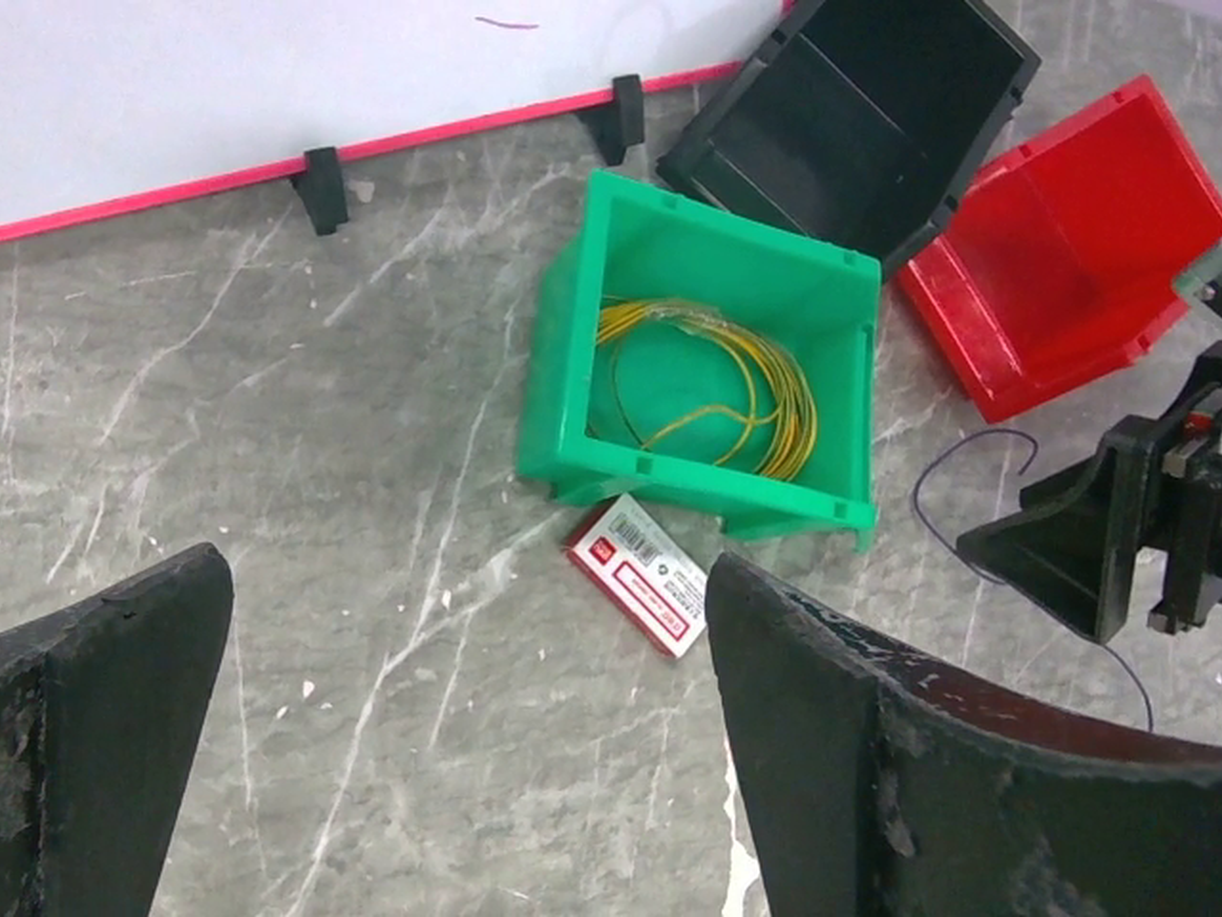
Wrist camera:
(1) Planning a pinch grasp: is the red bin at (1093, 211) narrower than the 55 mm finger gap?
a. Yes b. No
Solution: b
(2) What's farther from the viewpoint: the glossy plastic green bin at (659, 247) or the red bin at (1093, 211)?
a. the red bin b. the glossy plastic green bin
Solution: a
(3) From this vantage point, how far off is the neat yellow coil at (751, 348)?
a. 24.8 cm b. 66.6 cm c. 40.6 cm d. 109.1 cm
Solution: c
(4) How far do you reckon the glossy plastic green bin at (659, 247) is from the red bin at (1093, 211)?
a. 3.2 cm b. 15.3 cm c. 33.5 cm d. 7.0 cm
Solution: c
